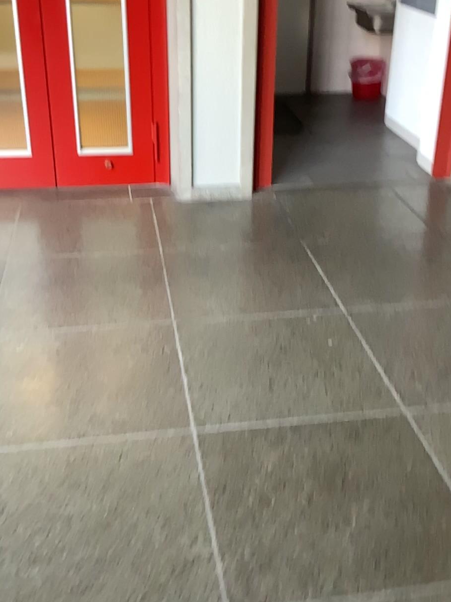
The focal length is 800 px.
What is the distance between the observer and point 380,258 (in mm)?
3606

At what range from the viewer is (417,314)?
10.3ft

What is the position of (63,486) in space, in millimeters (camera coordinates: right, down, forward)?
(-443, 507, 2221)

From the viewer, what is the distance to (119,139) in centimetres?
478

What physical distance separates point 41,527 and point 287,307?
142cm

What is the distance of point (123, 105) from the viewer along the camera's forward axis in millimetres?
4432

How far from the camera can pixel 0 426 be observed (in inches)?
96.9

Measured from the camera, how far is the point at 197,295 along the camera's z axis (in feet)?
10.6

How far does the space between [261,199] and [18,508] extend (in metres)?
2.52

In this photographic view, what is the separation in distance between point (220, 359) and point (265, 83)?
1974 millimetres

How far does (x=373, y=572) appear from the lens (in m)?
1.95

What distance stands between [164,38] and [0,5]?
0.83 metres

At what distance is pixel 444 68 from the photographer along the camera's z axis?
14.3ft

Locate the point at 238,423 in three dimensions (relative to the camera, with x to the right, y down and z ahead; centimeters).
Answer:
(4, 38, 248)

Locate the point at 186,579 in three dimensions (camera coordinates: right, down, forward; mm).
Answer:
(-91, 661, 1925)

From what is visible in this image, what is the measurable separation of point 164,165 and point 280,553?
2807 millimetres

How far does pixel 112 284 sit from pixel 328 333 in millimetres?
937

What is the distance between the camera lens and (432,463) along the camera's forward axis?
7.60 ft
